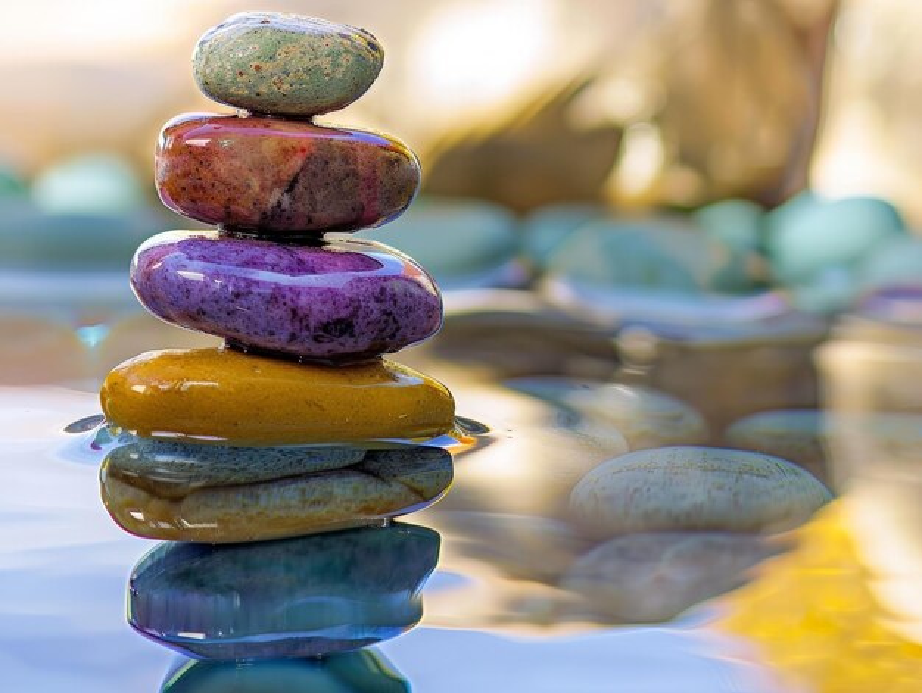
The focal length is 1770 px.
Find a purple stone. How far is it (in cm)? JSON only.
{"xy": [287, 293], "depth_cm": 39.9}
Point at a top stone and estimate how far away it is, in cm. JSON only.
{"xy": [286, 64], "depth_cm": 39.7}
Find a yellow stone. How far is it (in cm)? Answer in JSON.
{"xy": [271, 399], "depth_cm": 40.2}
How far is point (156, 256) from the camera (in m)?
0.405
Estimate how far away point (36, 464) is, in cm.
41.6
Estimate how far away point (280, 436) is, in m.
0.403
